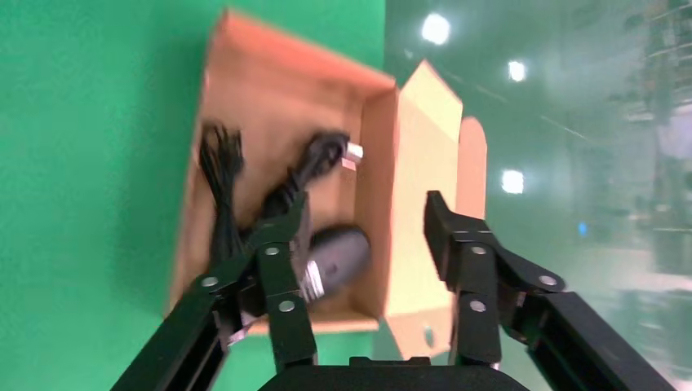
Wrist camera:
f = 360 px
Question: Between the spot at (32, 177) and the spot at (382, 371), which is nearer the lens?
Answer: Closer: the spot at (382, 371)

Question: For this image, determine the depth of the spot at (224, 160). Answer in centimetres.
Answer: I'd say 28.7 cm.

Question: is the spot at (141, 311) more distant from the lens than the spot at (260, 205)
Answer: No.

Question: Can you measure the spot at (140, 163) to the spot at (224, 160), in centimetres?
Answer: Around 6.0 cm.

